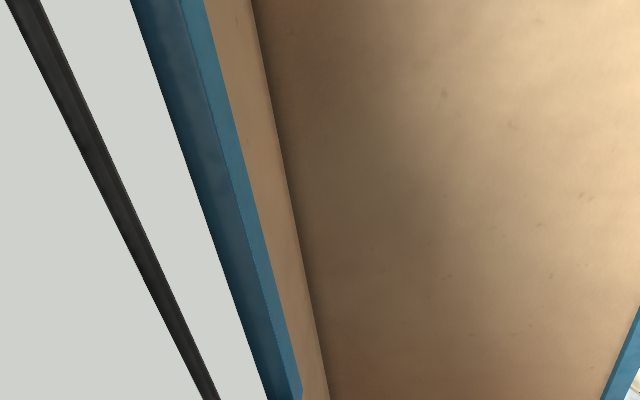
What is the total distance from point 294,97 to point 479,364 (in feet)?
2.785

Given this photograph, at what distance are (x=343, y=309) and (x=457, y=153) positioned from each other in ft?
1.525

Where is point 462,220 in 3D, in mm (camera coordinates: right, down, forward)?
(301, 43, 641)

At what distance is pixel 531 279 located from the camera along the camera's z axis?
696 millimetres

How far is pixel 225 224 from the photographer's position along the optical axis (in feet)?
0.880

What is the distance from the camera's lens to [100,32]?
0.559ft

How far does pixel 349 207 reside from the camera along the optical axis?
646 mm

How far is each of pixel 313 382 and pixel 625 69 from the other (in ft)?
2.791

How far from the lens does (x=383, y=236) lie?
672 millimetres

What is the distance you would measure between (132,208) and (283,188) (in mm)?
445

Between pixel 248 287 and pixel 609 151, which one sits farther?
pixel 609 151

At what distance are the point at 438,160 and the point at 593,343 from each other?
26.25 inches

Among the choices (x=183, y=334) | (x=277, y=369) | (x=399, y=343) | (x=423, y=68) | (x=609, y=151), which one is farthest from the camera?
(x=399, y=343)

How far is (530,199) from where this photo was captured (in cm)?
61.0

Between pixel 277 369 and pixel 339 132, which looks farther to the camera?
pixel 339 132

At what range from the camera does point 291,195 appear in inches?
25.29

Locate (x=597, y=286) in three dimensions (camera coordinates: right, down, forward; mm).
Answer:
(634, 198, 693)

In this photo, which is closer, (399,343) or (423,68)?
(423,68)

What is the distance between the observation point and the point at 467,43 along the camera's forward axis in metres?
0.498

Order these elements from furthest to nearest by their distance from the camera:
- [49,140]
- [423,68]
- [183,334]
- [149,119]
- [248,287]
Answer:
[423,68] > [248,287] > [149,119] > [183,334] > [49,140]

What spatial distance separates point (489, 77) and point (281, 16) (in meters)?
0.365

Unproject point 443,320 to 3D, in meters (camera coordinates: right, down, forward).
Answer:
(0.314, 0.306, 0.770)

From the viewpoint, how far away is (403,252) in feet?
2.254
